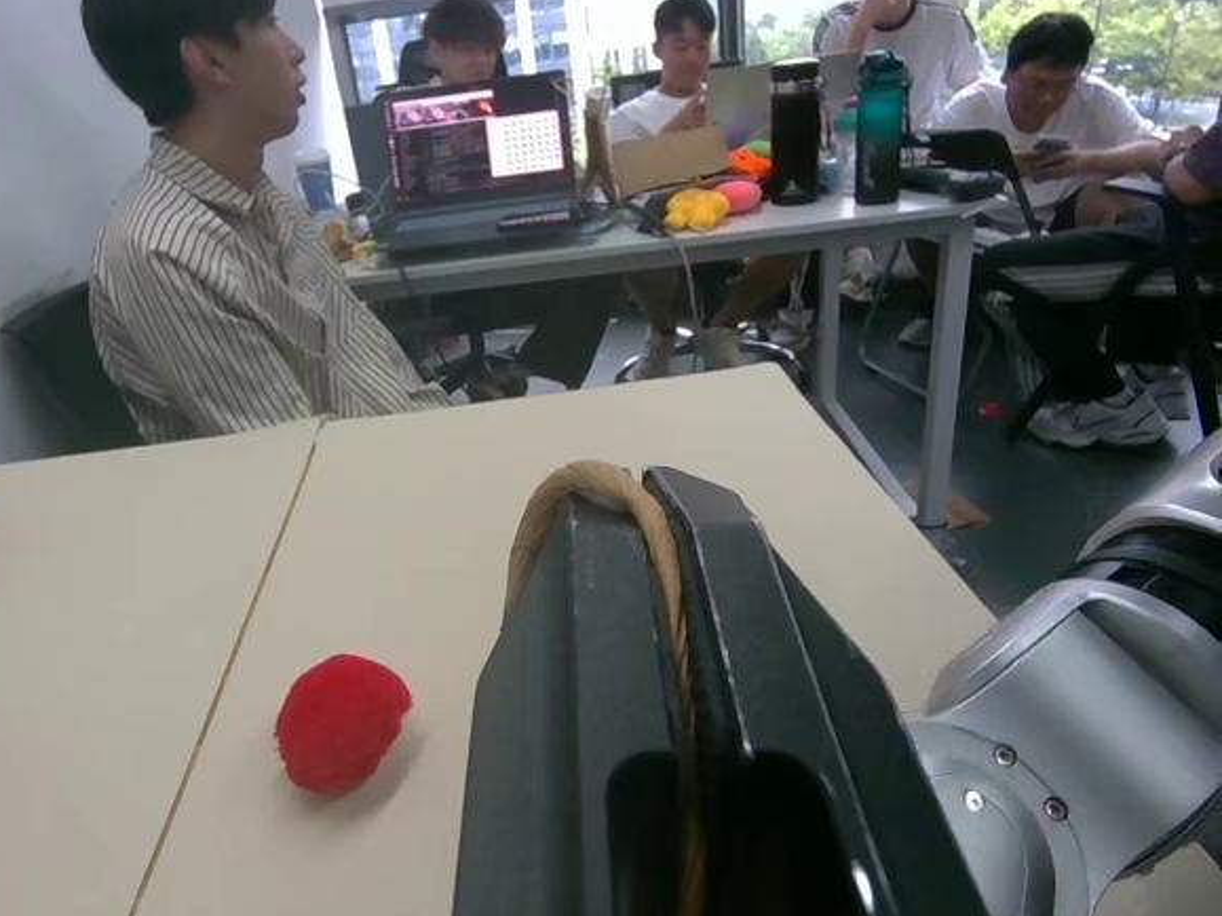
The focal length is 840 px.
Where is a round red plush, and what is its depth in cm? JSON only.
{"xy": [342, 712], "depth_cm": 37.6}
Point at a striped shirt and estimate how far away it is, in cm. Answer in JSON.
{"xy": [231, 323], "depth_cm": 87.8}
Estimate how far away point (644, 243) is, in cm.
120.2
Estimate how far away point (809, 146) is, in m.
1.238
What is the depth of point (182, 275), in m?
0.846
